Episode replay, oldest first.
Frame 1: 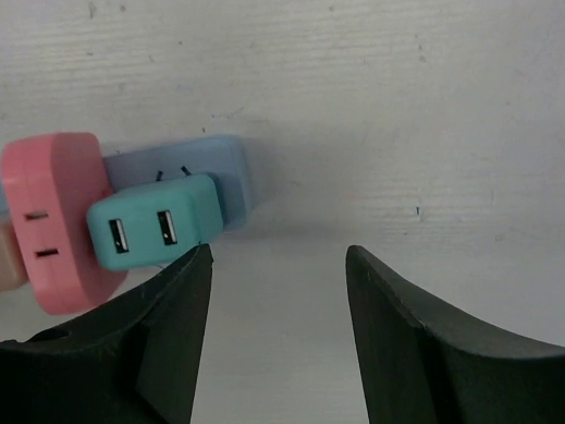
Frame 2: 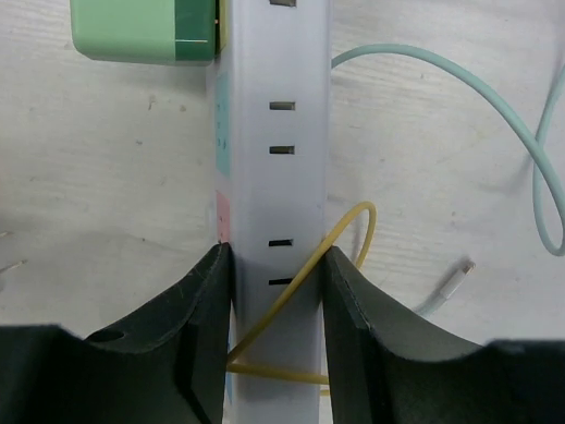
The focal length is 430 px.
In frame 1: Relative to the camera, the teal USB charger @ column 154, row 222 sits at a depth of 14.4 cm.
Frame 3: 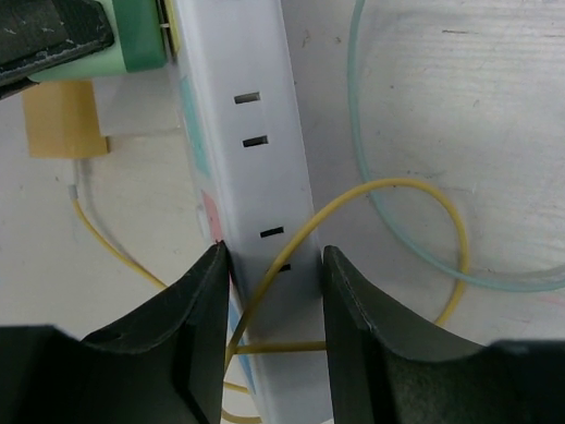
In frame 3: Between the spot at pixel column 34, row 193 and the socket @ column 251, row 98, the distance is 22.0 cm.
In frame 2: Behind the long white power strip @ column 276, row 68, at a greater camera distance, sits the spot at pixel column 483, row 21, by 6.7 cm.
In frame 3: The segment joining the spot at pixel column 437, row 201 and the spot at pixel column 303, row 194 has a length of 7.7 cm.
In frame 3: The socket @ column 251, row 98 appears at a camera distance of 12.8 cm.
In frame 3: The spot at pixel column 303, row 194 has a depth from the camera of 13.5 cm.
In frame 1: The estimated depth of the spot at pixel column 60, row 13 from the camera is 20.2 cm.
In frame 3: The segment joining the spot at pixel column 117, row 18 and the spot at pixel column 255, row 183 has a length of 6.8 cm.
